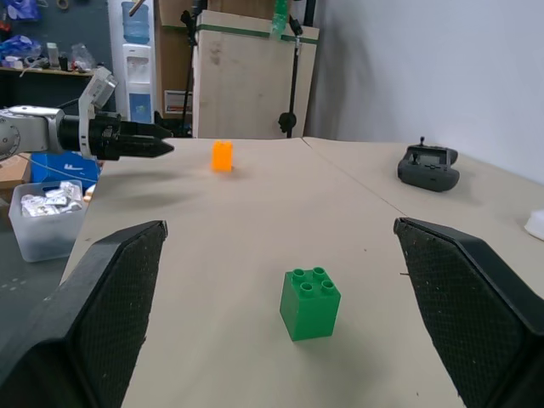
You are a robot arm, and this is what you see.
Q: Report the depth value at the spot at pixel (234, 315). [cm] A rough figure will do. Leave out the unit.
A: 26
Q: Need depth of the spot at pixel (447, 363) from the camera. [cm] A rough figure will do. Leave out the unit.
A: 8
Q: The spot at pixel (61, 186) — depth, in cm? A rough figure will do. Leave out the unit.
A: 149
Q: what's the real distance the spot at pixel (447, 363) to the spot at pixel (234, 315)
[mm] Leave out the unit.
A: 199
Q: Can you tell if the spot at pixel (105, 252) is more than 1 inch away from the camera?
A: Yes.
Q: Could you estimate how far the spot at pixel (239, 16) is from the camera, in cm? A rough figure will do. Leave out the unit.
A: 103
